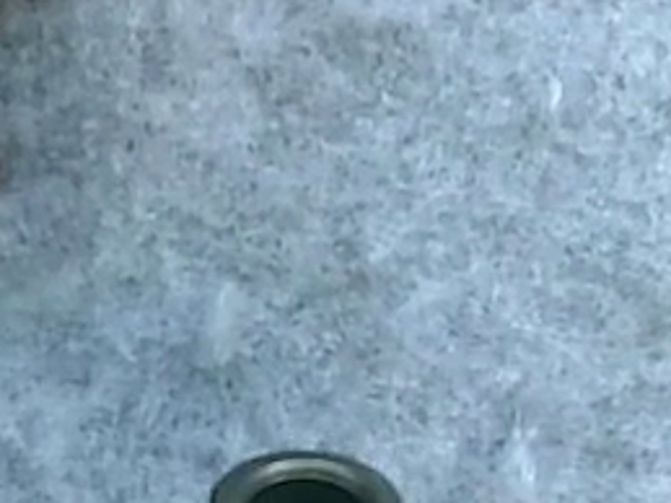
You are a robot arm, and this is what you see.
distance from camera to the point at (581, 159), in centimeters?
16

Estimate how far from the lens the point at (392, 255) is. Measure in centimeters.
16

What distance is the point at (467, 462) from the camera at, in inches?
6

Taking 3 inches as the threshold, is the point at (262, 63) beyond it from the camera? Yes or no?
Yes.

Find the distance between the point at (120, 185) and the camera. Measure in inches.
7

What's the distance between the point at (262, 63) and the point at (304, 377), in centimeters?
4

